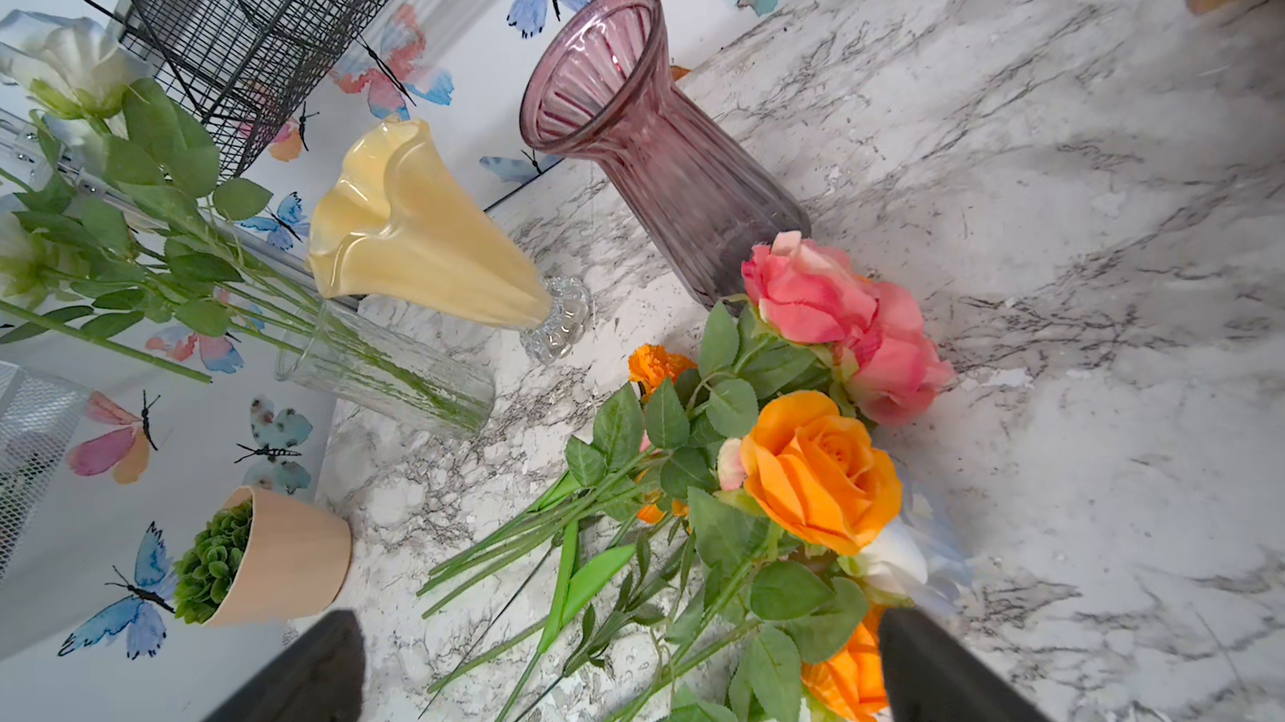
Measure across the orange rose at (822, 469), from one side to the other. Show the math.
Physical span ≈ 6.3 cm
Edges: (771, 519), (865, 428)
Apparent span = √((865 − 771)² + (519 − 428)²) = 131 px
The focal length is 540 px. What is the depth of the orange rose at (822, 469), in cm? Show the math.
Depth = focal length × physical span / apparent span = 540 × 6.3 / 131 = 26.0 cm
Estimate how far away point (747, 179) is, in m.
0.340
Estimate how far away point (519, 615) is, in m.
0.457
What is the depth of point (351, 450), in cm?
74.2
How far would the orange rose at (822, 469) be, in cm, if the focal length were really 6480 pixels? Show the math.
Depth = focal length × physical span / apparent span = 6480 × 6.3 / 131 = 311.6 cm
